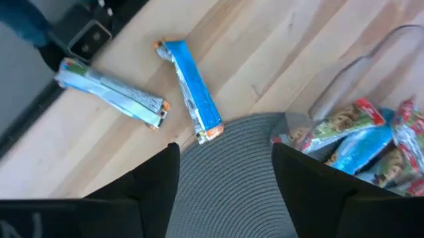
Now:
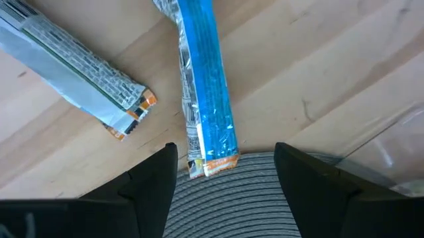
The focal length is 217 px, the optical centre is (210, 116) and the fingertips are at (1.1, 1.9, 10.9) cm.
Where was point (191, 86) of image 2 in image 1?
[187, 91]
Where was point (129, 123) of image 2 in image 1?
[158, 120]
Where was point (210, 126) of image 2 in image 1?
[203, 110]
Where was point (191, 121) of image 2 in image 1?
[192, 108]
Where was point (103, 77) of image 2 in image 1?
[142, 97]
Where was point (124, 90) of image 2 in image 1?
[153, 102]
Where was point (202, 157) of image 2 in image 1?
[203, 129]
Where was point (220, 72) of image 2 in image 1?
[201, 81]
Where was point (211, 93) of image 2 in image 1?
[198, 92]
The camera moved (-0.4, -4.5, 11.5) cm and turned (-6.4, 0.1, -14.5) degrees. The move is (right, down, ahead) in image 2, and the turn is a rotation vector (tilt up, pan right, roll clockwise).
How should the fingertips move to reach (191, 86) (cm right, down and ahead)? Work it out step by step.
Match in image 1: (187, 91)
Lens distortion: small
With the camera's turn undone = (187, 91) rotated by (6.4, -0.1, 14.5) degrees = (196, 61)
Disparity in y = 61 - 86 = -25 px
Pixels from centre = 61 - 116 = -55 px
Depth = (focal length * move down - pixels from centre * move ahead) / disparity = (217 * (-4.5) - (-55) * 11.5) / (-25) = (-976.5 - (-632.5)) / (-25) = -344 / (-25) = 13.8 cm
Right of the camera = (x - centre x) * depth / focal length = (191 - 210) * 13.8 / 217 = -1.2 cm
Down from the camera = (y - centre y) * depth / focal length = (86 - 116) * 13.8 / 217 = -1.9 cm
Offset = (right, down, depth) - fingertips = (-1.2, -1.9, 13.8) - (1.1, 1.9, 10.9) = (-2.3, -3.8, 2.9) cm
Would closing now pinch that exact spot? no
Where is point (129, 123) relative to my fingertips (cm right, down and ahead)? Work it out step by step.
Match in image 1: (158, 120)
Lens distortion: small
With the camera's turn undone = (158, 120) rotated by (6.4, -0.1, 14.5) degrees = (161, 83)
Disparity in y = 83 - 123 = -40 px
Pixels from centre = 83 - 116 = -33 px
Depth = (focal length * move down - pixels from centre * move ahead) / disparity = (217 * (-4.5) - (-33) * 11.5) / (-40) = (-976.5 - (-379.5)) / (-40) = -597 / (-40) = 14.9 cm
Right of the camera = (x - centre x) * depth / focal length = (129 - 210) * 14.9 / 217 = -5.6 cm
Down from the camera = (y - centre y) * depth / focal length = (123 - 116) * 14.9 / 217 = 0.5 cm
Offset = (right, down, depth) - fingertips = (-5.6, 0.5, 14.9) - (1.1, 1.9, 10.9) = (-6.7, -1.4, 4.0) cm
Would closing now pinch that exact spot? no
